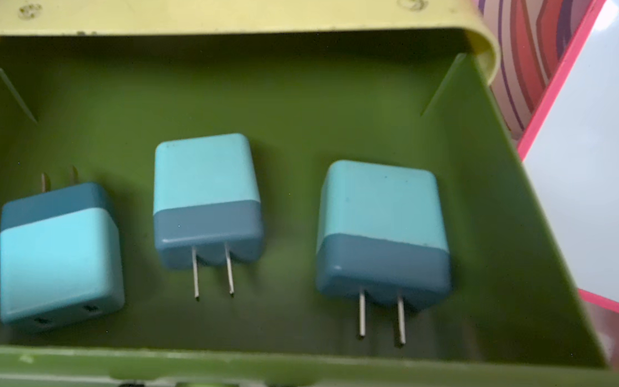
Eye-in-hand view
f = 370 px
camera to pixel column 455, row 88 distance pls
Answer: Around 16.6 centimeters
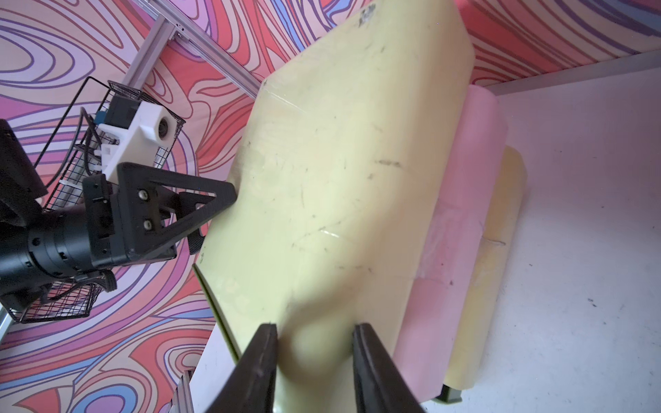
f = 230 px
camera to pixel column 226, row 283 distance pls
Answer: Around 16.3 centimeters
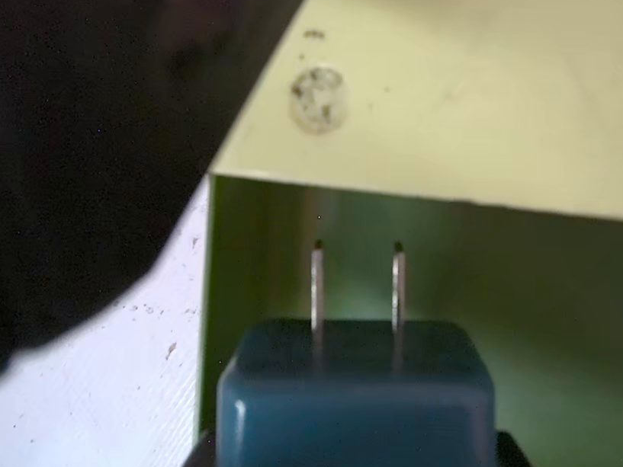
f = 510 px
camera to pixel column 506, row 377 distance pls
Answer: Around 13.4 centimeters
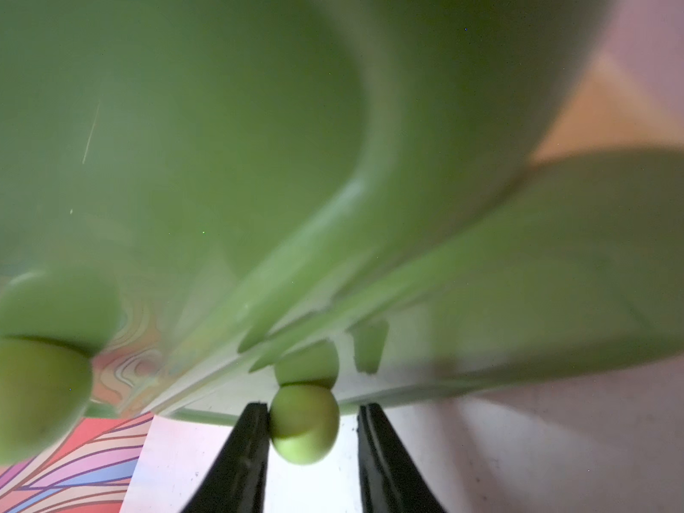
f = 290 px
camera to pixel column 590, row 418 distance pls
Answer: Around 7.8 centimeters
